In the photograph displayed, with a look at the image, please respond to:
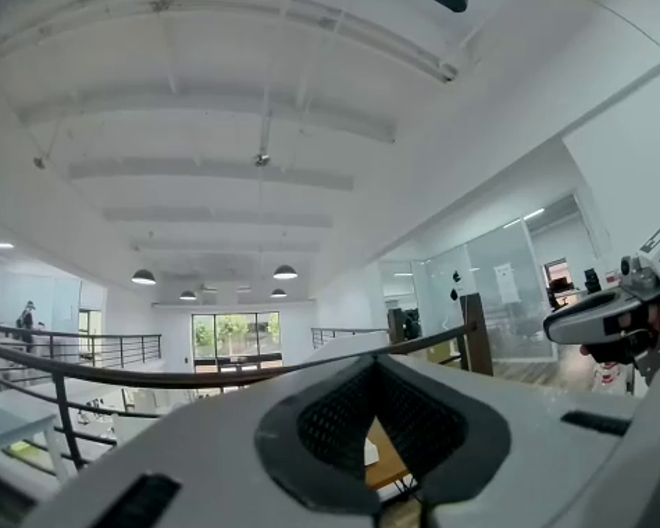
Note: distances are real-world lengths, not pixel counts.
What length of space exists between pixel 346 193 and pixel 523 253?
3730 mm

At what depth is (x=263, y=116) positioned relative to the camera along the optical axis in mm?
1891

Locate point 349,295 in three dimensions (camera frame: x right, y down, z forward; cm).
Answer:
(47.2, 78.2, 517.4)

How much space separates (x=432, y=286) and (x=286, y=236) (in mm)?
4344

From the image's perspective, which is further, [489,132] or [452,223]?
[452,223]

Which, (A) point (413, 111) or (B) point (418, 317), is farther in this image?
(B) point (418, 317)

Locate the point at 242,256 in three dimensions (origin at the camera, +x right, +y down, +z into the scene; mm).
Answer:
(-2902, -236, 6886)

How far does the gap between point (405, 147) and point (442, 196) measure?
1089 millimetres

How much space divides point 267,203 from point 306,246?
7.443 ft

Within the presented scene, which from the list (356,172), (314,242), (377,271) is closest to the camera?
(356,172)

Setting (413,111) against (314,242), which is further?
(314,242)

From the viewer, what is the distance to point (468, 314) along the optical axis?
172.3cm

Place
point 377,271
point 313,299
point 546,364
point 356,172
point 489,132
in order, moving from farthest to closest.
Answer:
1. point 313,299
2. point 377,271
3. point 356,172
4. point 546,364
5. point 489,132

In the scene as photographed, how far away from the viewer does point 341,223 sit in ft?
16.062

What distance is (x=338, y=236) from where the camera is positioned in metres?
5.076

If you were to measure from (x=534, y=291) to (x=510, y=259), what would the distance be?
2.350 ft

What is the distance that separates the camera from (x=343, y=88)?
2122 millimetres

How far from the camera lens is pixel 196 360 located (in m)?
6.735

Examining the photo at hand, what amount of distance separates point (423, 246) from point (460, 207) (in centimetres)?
239.3

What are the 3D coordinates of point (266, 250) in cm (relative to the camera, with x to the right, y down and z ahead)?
(-198.3, -39.8, 650.9)

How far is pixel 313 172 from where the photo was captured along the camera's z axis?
3.922 metres

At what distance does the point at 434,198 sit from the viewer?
6.861 feet

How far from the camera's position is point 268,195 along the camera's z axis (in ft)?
14.572
